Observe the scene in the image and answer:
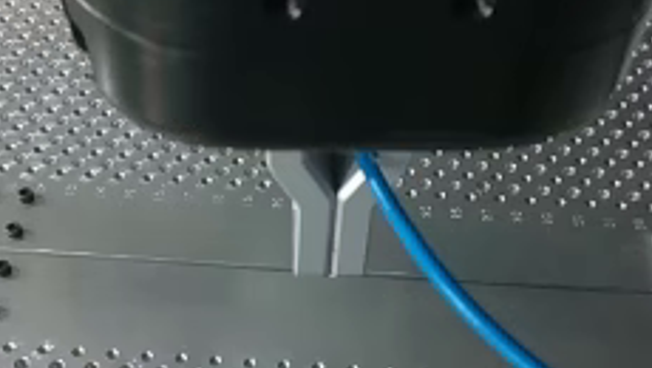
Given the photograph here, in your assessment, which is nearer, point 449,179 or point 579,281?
point 579,281

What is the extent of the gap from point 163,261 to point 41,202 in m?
0.10

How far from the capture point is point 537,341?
518 mm

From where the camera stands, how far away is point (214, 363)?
0.49m

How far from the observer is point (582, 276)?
0.55 meters

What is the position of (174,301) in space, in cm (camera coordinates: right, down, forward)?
(-9.2, 7.2, 51.6)

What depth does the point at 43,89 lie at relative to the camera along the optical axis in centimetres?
63.4

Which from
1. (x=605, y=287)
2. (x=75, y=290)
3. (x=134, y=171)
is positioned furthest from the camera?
(x=134, y=171)

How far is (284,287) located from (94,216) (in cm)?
13.6

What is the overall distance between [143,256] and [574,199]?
0.29m

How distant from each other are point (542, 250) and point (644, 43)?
0.799ft

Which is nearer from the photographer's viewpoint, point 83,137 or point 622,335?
point 622,335

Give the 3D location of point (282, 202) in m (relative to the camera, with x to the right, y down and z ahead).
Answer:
(-0.030, 0.012, 0.577)

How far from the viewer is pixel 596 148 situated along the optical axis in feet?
2.07

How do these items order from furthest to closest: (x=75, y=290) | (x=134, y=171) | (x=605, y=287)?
(x=134, y=171)
(x=605, y=287)
(x=75, y=290)

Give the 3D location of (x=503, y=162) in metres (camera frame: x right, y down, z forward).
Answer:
(0.124, -0.015, 0.616)

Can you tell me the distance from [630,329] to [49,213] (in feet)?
1.22

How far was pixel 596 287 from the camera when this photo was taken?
1.799 ft

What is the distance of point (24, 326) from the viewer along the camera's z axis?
49.5 cm

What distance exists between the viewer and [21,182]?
22.47 inches

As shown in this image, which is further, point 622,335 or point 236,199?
point 236,199

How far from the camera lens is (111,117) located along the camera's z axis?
0.62 meters

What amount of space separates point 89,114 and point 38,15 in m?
0.13
